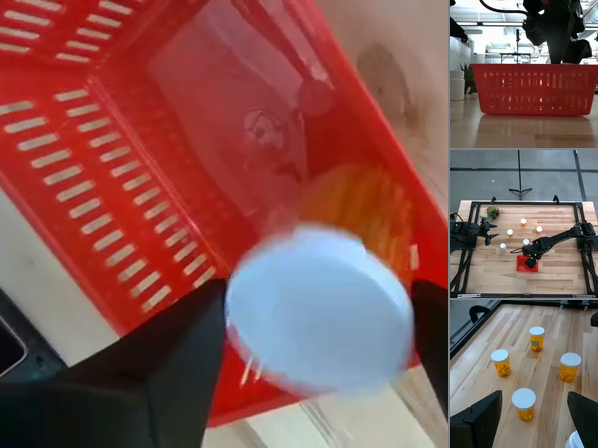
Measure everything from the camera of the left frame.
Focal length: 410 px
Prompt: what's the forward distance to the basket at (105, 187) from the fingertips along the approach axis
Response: 5.4 centimeters

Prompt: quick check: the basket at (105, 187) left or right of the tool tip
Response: left

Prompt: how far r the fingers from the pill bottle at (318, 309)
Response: 1.4 centimeters

